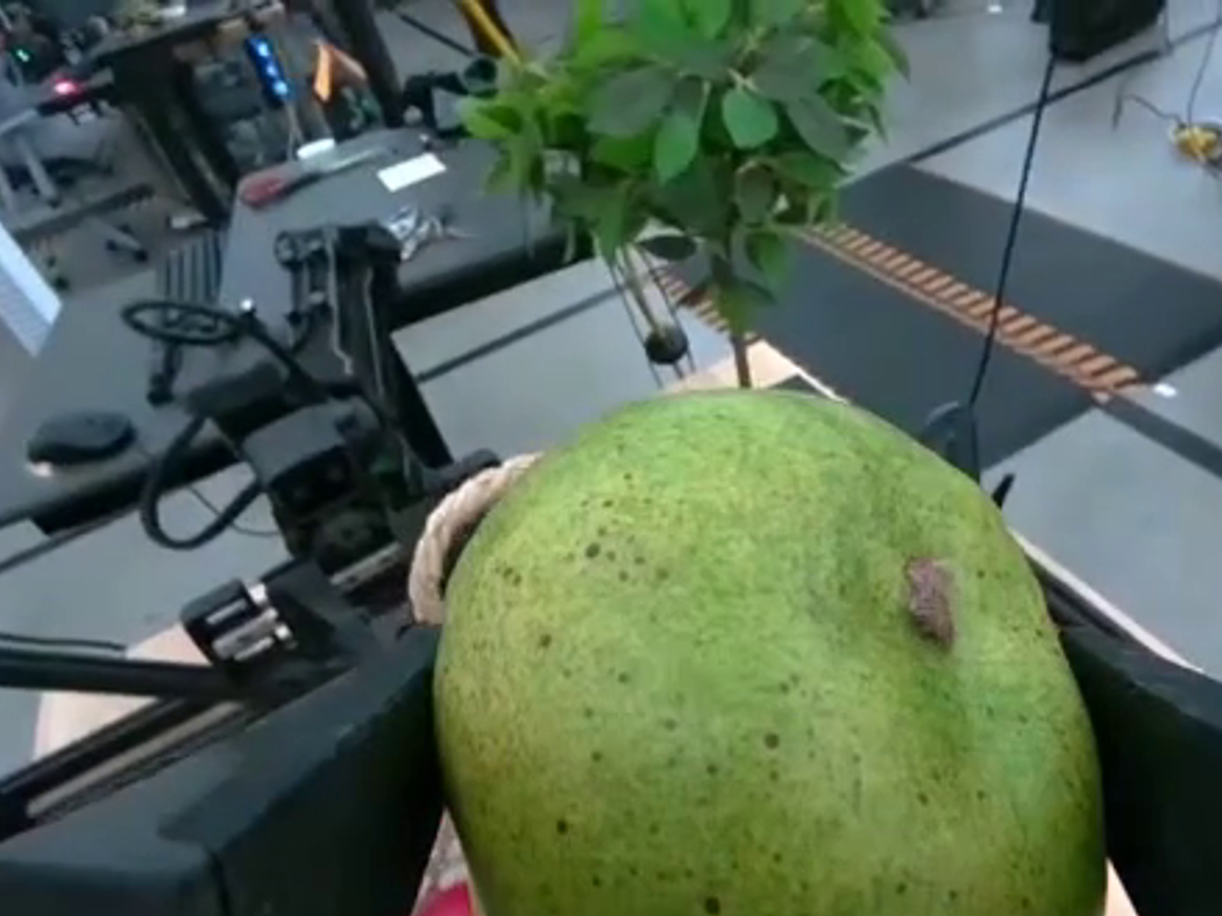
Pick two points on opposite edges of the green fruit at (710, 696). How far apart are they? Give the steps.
True size ≈ 6.3 cm
Endpoints: (438, 696), (1078, 696)
Apparent size = 1078 − 438 = 640 px
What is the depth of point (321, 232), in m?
0.722
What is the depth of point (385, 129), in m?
1.344
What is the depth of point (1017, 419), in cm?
210.1
